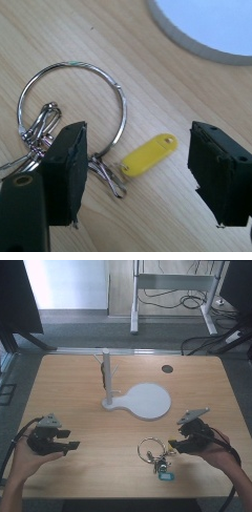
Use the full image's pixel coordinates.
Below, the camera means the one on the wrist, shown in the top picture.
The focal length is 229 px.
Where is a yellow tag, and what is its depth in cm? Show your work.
Pixel: (149, 154)
Opposite edges: (122, 172), (174, 137)
Apparent size = sqrt((174 - 122)**2 + (172 - 137)**2) = 63 px
True size ~ 4.8 cm
Depth = focal length * true size / apparent size = 229 * 4.8 / 63 = 17.4 cm
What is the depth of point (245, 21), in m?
0.200
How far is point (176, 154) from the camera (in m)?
0.181
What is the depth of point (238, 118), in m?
0.192
